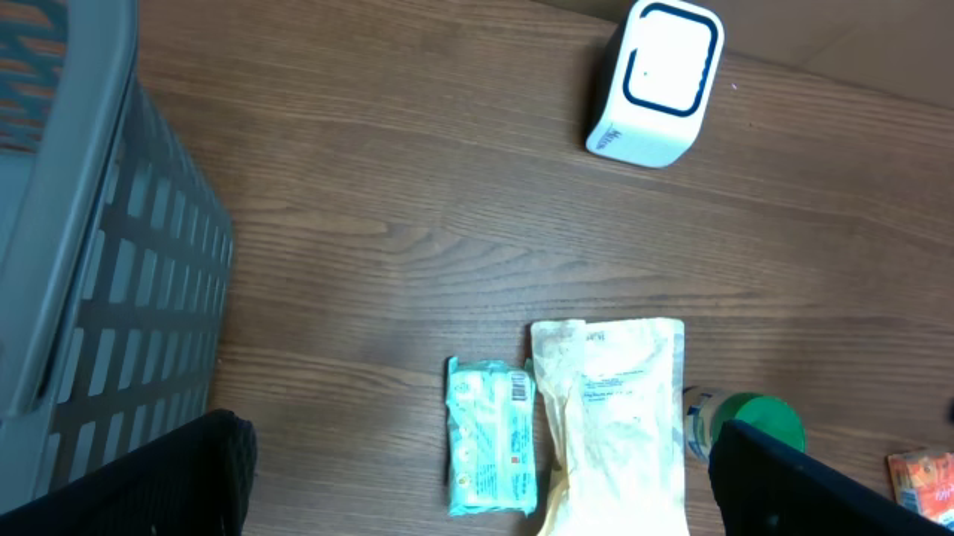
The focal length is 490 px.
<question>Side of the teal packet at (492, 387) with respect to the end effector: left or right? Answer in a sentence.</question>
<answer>Compared with the jaws, the teal packet is off to the right.</answer>
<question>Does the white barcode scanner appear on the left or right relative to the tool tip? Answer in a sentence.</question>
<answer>Relative to my fingers, the white barcode scanner is on my right.</answer>
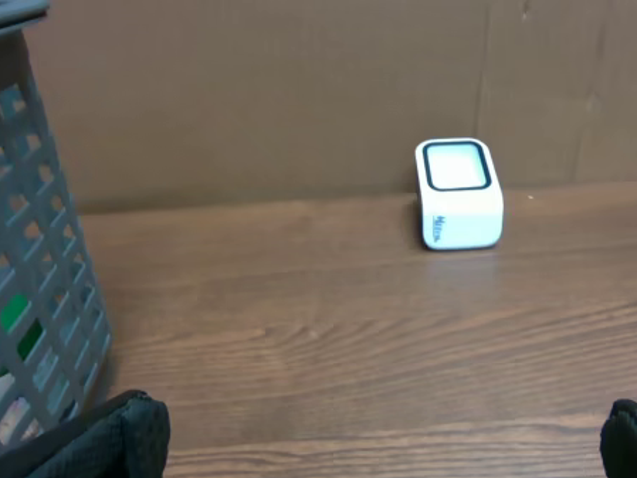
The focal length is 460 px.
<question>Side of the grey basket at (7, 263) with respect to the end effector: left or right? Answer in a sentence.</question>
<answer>Compared with the jaws, the grey basket is off to the left.</answer>
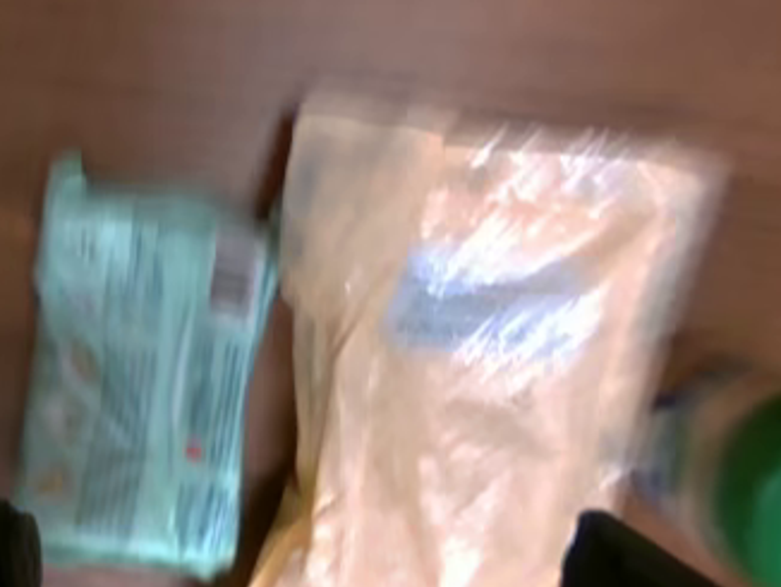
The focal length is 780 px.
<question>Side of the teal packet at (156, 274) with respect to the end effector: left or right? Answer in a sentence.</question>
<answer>Compared with the jaws, the teal packet is off to the left.</answer>
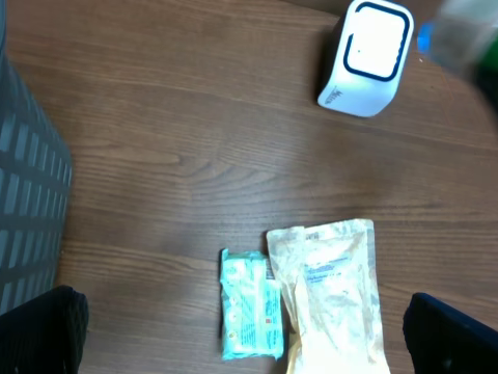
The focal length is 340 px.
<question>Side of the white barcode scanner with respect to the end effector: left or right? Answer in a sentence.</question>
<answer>Compared with the jaws, the white barcode scanner is off to the right.</answer>
